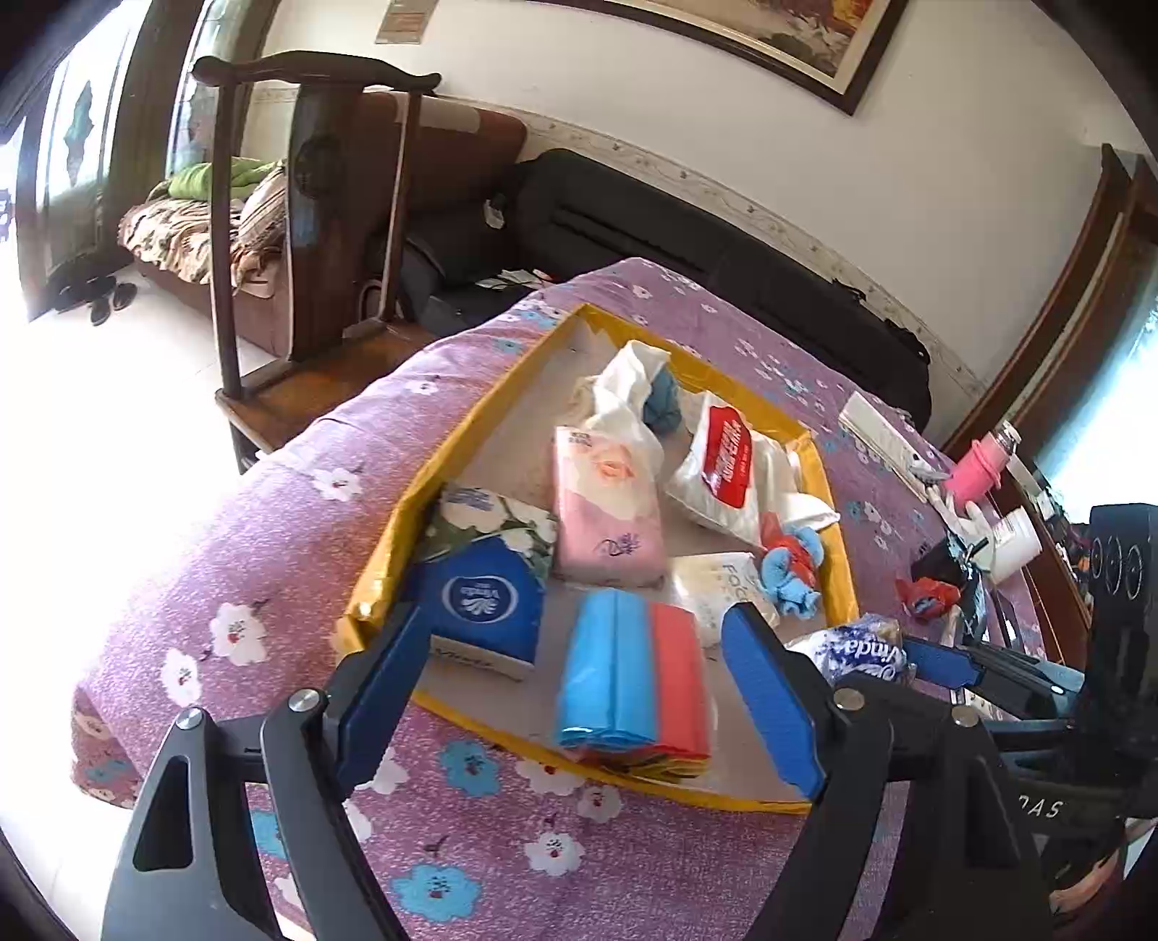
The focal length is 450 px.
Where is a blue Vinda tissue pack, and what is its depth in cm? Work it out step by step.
Location: (480, 567)
Endpoints: (413, 561), (544, 595)
Size in pixels = √((544 − 413)² + (595 − 561)²) = 135 px
Actual size ≈ 5.2 cm
Depth = focal length × actual size / size in pixels = 450 × 5.2 / 135 = 17.3 cm
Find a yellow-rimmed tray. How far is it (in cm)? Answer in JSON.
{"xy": [375, 589], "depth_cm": 12.6}
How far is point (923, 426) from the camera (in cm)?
143.5
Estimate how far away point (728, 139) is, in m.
1.267
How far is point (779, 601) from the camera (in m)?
0.225
